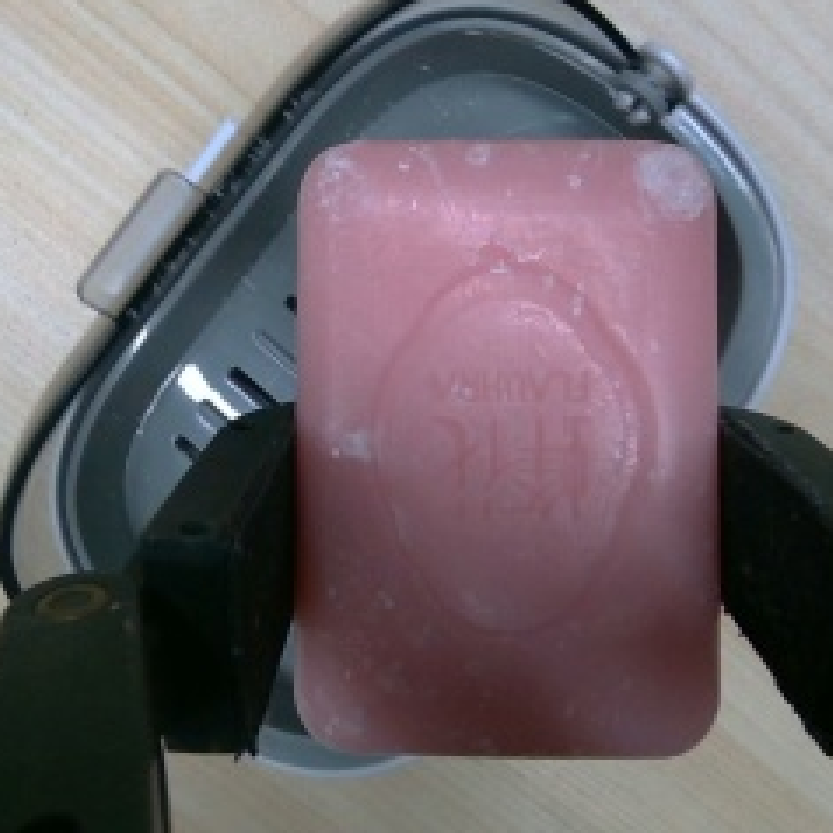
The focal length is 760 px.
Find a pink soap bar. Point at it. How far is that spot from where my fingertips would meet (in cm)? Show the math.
Where the fingertips would meet: pixel (496, 456), depth ≈ 11.2 cm
Pink soap bar: pixel (512, 579), depth ≈ 8.7 cm
Ahead = object depth - fingertip depth = 8.7 - 11.2 = -2.5 cm
Right of the fingertips ≈ 0.0 cm
Down from the fingertips ≈ 1.3 cm
Total distance = sqrt(ahead^2 + right^2 + down^2) = sqrt((-2.5)^2 + 0.0^2 + 1.3^2) = 2.8 cm
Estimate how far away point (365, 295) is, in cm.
8.7
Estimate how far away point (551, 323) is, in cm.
8.6
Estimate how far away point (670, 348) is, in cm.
8.7
